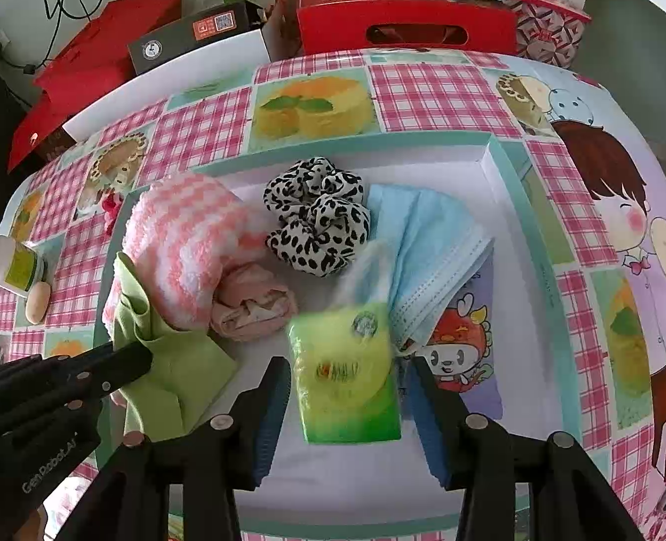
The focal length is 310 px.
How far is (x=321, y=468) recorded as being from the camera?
141 millimetres

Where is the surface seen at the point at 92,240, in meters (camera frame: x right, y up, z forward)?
(-0.250, 0.034, 0.242)

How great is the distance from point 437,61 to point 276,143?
0.664 ft

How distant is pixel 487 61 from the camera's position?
26.1cm

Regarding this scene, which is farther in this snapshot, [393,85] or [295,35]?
[295,35]

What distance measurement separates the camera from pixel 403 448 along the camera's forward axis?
0.456 ft

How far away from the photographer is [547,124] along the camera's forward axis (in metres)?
0.214

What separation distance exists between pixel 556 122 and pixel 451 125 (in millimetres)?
123

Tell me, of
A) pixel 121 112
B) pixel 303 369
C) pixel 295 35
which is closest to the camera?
pixel 303 369

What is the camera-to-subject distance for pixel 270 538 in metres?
0.126

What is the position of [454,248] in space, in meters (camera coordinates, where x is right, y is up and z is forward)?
(0.059, 0.011, 0.140)

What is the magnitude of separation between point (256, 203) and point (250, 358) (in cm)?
10.9

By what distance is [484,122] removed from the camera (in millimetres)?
221

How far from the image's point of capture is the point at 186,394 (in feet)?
0.460

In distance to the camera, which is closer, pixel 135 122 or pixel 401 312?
pixel 401 312

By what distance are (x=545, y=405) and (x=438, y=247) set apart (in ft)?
0.375

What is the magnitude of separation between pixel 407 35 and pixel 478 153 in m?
0.280

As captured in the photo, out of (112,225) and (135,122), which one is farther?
(135,122)

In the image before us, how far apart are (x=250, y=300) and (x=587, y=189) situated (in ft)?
0.891

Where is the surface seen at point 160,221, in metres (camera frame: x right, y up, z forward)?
(-0.083, 0.025, 0.129)

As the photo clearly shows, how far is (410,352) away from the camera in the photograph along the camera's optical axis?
0.461 feet

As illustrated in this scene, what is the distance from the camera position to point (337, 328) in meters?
0.123

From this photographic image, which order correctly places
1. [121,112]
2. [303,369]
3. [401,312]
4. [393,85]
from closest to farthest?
[303,369] → [401,312] → [393,85] → [121,112]
